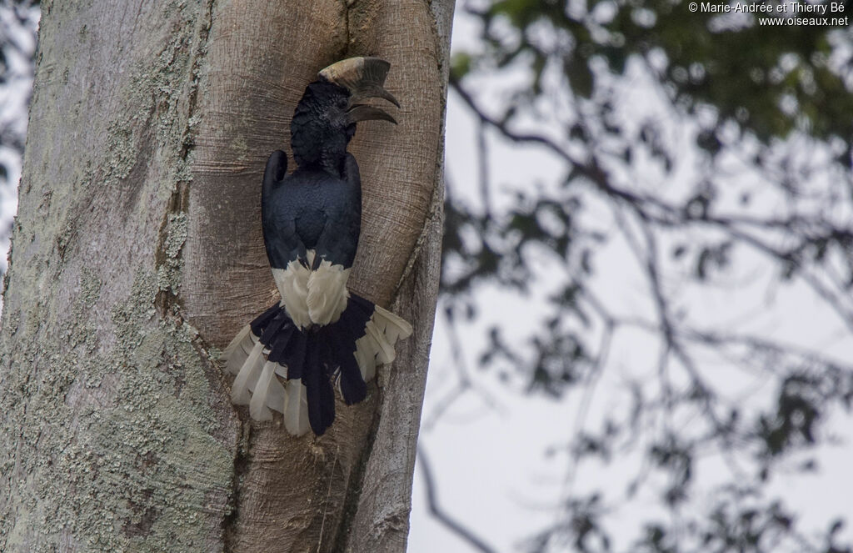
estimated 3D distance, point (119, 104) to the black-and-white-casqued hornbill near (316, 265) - 0.47 m
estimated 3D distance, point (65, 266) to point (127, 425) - 0.32 m
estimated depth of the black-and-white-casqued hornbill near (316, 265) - 2.44 m
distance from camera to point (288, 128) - 2.52 m
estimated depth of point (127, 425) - 2.44 m
